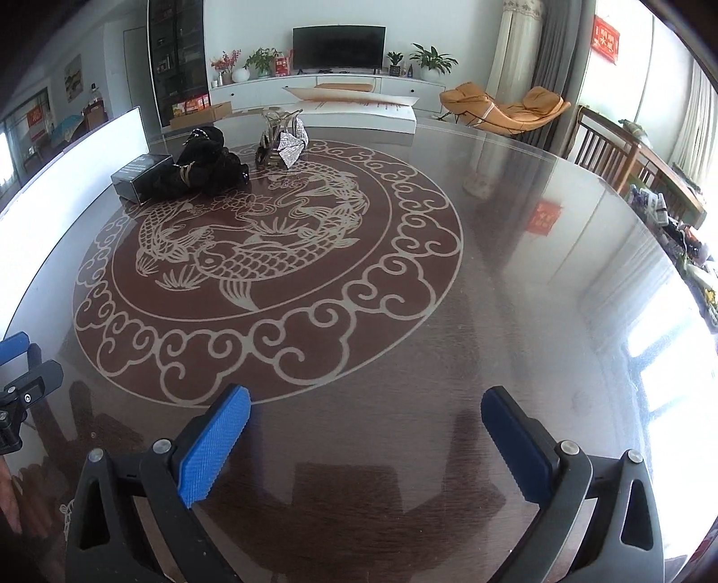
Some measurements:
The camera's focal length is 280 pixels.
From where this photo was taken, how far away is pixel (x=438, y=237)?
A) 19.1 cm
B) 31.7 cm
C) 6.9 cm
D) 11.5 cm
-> A
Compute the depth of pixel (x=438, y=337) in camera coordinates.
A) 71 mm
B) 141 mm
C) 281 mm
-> B
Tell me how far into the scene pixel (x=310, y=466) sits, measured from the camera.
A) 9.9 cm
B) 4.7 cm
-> A
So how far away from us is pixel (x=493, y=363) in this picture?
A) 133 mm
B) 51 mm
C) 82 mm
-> A
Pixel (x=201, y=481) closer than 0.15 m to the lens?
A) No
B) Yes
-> B
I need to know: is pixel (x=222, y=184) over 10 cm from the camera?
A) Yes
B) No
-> A
